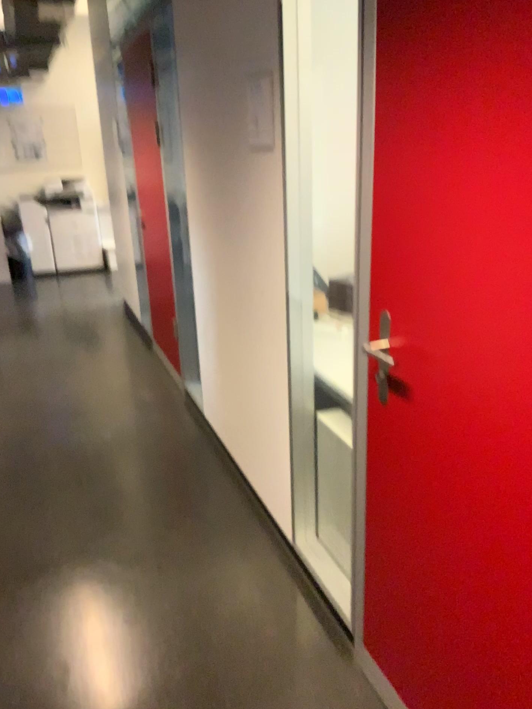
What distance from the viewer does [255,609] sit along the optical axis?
2138mm

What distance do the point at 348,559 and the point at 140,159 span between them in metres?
2.94

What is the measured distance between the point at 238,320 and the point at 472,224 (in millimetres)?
1495

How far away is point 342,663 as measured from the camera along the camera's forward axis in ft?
6.21

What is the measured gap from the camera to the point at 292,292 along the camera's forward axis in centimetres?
197

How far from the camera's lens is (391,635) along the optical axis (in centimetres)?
161

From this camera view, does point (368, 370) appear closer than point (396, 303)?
No

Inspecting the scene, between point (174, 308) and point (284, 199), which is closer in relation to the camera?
point (284, 199)

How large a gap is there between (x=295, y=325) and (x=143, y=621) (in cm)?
115

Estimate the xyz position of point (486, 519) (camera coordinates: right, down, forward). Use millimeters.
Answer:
(420, 315, 1156)

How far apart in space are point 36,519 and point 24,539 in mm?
144

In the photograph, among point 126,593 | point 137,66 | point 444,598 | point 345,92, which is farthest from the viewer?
point 137,66

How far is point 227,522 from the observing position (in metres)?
2.65

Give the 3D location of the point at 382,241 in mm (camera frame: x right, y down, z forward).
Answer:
(267, -260, 1385)

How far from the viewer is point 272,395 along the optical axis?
2.18m

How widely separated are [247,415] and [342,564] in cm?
78

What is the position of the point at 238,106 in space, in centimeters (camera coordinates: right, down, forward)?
(-9, -87, 211)

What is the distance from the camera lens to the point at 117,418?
12.3 ft

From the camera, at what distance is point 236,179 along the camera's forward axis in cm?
227

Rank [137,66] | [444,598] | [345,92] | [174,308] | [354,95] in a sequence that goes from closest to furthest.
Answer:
[444,598]
[354,95]
[345,92]
[137,66]
[174,308]

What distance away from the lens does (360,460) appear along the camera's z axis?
1617 mm

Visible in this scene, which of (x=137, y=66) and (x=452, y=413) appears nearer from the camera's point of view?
(x=452, y=413)

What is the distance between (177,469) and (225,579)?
904 millimetres
